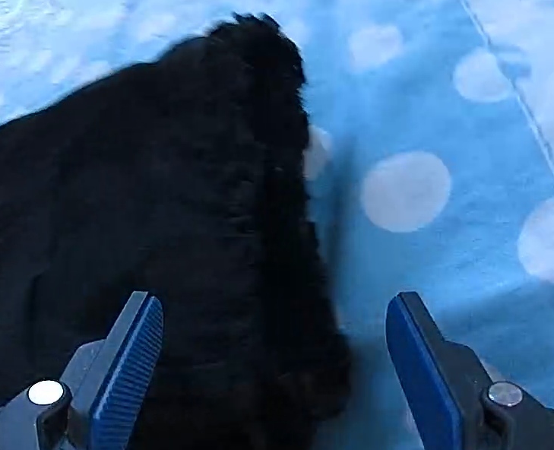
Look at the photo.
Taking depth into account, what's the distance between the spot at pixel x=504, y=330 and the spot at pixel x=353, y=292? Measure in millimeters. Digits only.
48
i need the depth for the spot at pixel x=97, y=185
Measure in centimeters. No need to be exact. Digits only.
18
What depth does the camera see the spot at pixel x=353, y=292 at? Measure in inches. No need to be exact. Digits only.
6
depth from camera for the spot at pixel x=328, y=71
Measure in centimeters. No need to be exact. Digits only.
20
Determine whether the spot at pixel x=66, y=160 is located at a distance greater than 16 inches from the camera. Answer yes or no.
No
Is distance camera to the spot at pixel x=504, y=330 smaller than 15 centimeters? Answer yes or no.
Yes
